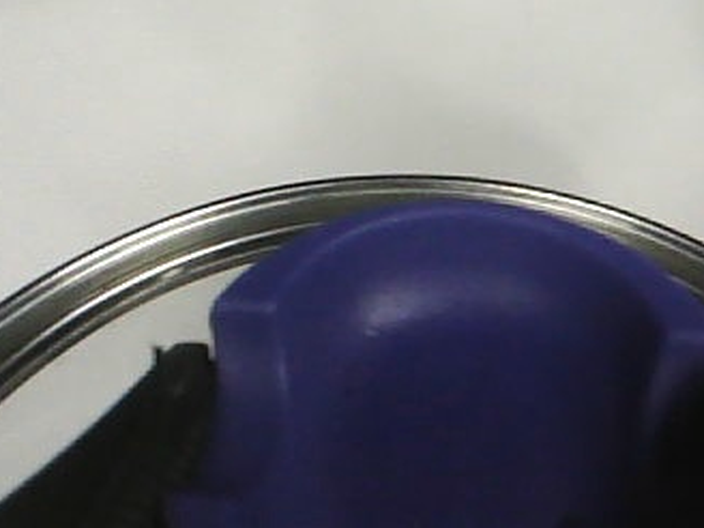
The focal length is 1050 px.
[request] Depth to the spot at pixel (640, 123), please. (in centimeters)
[reply] In this image, the depth of the spot at pixel (640, 123) is roughly 39.9 cm.
[request] Depth to the spot at pixel (39, 323), please. (in centimeters)
[reply] In this image, the depth of the spot at pixel (39, 323) is roughly 18.5 cm.
[request] Depth to the spot at pixel (468, 411), please. (in centimeters)
[reply] In this image, the depth of the spot at pixel (468, 411) is roughly 11.7 cm.
[request] Depth to the spot at pixel (303, 239), please. (in centimeters)
[reply] In this image, the depth of the spot at pixel (303, 239) is roughly 12.7 cm.
[request] Depth to the spot at pixel (580, 464), please. (in centimeters)
[reply] In this image, the depth of the spot at pixel (580, 464) is roughly 11.1 cm.
[request] Depth to the spot at pixel (97, 119), please. (in centimeters)
[reply] In this image, the depth of the spot at pixel (97, 119) is roughly 32.7 cm.
[request] camera to the spot at pixel (456, 95) distance pls
(in centimeters)
[reply] The spot at pixel (456, 95) appears at a camera distance of 36.5 cm.
